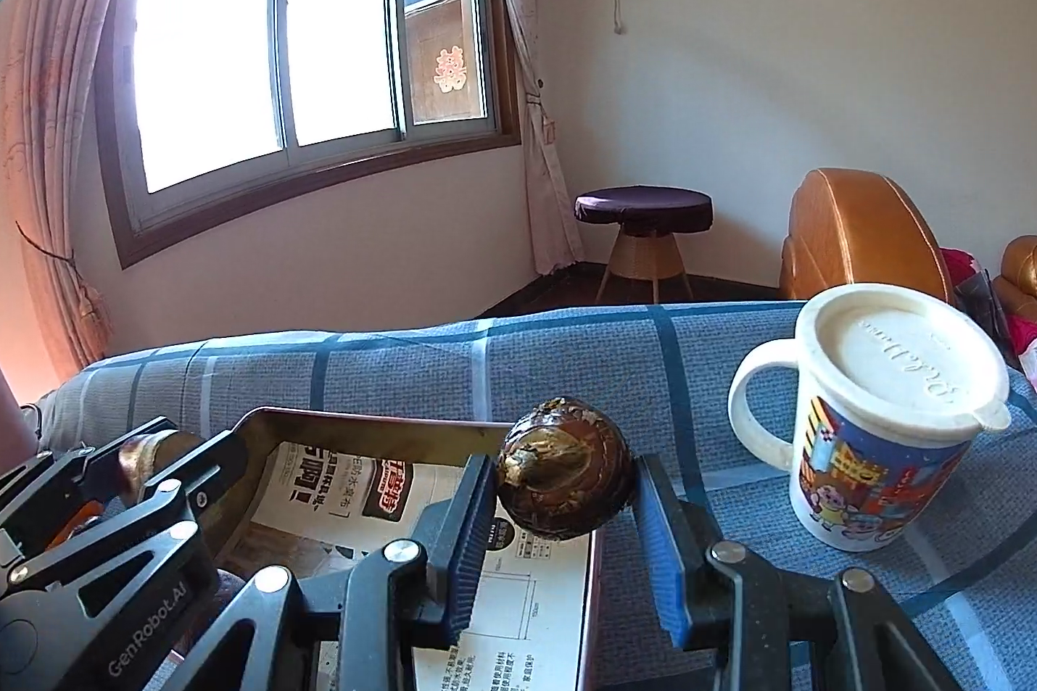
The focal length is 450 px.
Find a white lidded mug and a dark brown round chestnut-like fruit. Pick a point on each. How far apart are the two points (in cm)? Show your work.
White lidded mug: at (881, 410), depth: about 11.7 cm
Dark brown round chestnut-like fruit: at (567, 475), depth: about 10.9 cm
Gap in the image plane: about 10.3 cm
Depth gap = 11.7 - 10.9 = 0.8 cm
Straight-line distance = sqrt(gap in the image plane^2 + depth gap^2) = sqrt(10.3^2 + 0.8^2) = 10.3 cm
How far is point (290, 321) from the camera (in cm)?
120.2
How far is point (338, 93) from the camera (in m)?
1.248
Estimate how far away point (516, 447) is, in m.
0.115
